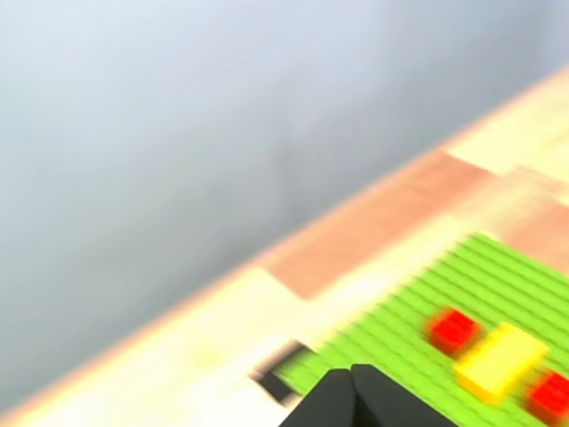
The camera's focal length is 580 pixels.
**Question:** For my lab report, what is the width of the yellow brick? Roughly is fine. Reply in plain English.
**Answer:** Probably around 4 cm.

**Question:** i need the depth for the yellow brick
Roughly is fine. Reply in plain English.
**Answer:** The yellow brick sits about 44 cm away.

